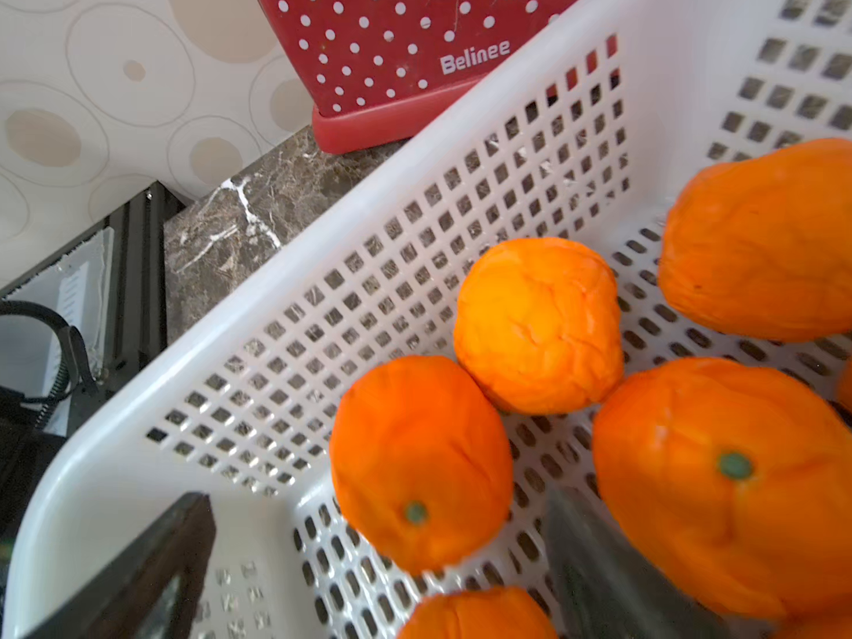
Which lateral direction should the white basket at pixel 241,305 be displaced in so that it is horizontally centred in the frame, the camera remaining stationary? Right.
Hey, the place where the white basket at pixel 241,305 is: how would the loose orange at pixel 417,462 have to move to get there, in the camera's left/right, up/down and forward/back? Round it. 0.06 metres to the left, 0.05 metres up and 0.02 metres forward.
Is the measured width of the loose orange at pixel 417,462 above 0.03 metres? (yes/no) Yes.
